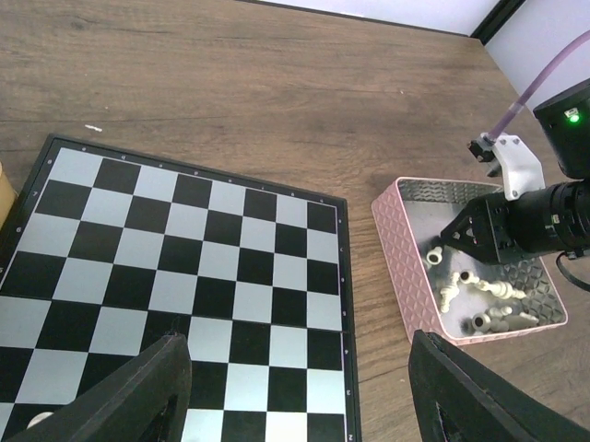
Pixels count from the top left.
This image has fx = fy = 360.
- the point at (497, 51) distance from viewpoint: 77 centimeters.
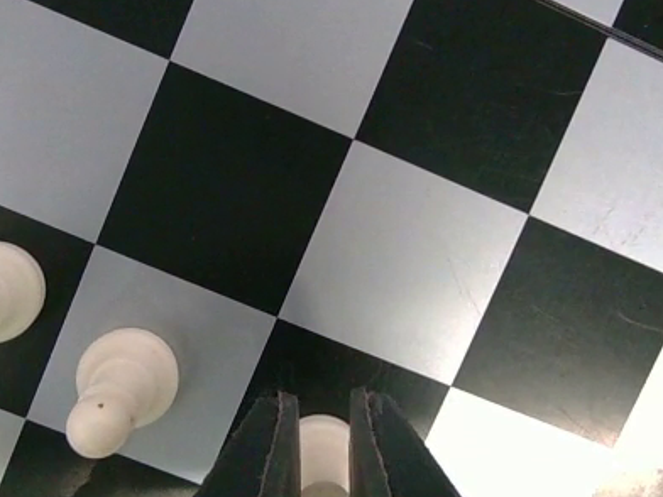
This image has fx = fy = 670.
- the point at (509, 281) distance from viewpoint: 11 centimeters.
